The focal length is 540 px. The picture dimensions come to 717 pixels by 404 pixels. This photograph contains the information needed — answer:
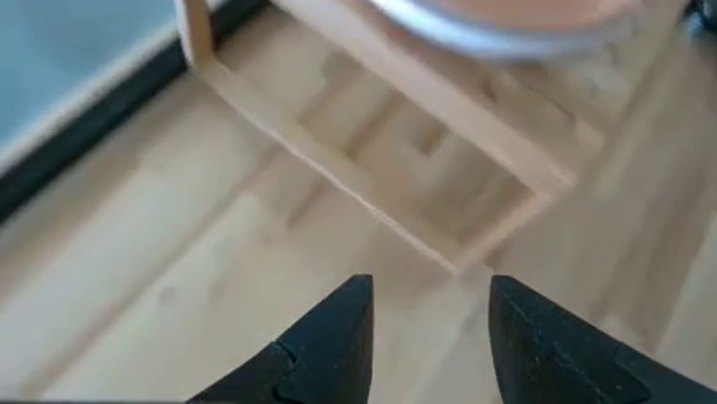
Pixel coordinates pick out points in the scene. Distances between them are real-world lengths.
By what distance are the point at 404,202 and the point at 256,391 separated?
1.116 ft

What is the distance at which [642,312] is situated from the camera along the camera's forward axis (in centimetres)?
39.7

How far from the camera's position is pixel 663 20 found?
11.08 inches

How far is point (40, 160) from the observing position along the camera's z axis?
14.00 inches

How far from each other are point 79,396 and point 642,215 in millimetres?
428

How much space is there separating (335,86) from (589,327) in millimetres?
374

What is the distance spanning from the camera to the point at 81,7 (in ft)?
4.606

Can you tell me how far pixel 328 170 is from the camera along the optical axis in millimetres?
396

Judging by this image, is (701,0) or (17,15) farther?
(17,15)

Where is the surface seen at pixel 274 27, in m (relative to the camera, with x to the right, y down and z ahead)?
(-0.068, -0.144, 0.445)

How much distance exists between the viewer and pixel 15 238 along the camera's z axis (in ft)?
1.136

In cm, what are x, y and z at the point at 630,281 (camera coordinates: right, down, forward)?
(21.5, 6.2, 40.6)

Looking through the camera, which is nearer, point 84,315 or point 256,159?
point 84,315

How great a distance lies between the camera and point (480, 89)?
0.241 metres

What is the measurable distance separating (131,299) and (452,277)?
8.48 inches

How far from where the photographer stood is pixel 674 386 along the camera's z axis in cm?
6.1
